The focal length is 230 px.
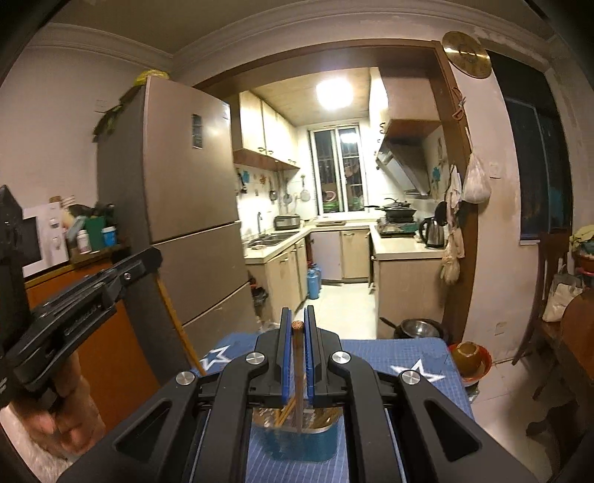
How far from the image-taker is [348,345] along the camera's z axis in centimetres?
67.9

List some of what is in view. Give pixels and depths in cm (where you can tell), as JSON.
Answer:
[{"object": "tall fridge", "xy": [178, 208], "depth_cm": 81.8}, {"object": "chair", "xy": [544, 267]}, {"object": "orange cabinet", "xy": [108, 346]}, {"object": "blue star-patterned cloth", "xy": [408, 357], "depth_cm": 55.7}]

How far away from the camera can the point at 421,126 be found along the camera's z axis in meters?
1.263

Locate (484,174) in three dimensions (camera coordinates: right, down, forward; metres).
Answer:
(0.983, -0.411, 0.832)

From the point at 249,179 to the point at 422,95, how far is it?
6.777 feet

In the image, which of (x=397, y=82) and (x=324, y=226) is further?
(x=324, y=226)

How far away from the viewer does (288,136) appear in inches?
108.23

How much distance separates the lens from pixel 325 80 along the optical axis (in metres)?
1.712

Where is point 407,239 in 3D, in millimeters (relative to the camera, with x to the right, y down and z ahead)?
(922, -117, 1725)

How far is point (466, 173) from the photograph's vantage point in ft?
2.916

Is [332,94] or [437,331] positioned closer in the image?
[437,331]

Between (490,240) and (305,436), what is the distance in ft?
4.262

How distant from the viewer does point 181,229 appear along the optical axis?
2.739 ft

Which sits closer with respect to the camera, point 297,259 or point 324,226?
point 297,259

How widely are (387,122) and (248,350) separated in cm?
156.5

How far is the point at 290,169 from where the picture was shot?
3236mm

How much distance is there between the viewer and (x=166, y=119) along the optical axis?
0.697 m

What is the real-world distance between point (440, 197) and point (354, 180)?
1.921m
